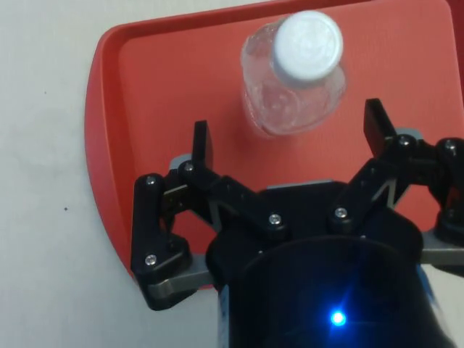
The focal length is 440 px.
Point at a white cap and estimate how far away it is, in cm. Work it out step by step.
Location: (308, 41)
Edges: (272, 48), (342, 48)
Size in the image = 342 - 272 = 70 px
Actual size ≈ 3.1 cm
Depth = focal length * actual size / size in the image = 440 * 3.1 / 70 = 19.5 cm
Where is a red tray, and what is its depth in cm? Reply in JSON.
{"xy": [148, 93], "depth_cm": 43.5}
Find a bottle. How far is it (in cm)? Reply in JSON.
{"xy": [293, 75], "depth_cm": 20.3}
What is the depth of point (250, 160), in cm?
43.4
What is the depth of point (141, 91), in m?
0.43
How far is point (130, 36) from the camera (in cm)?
43.2
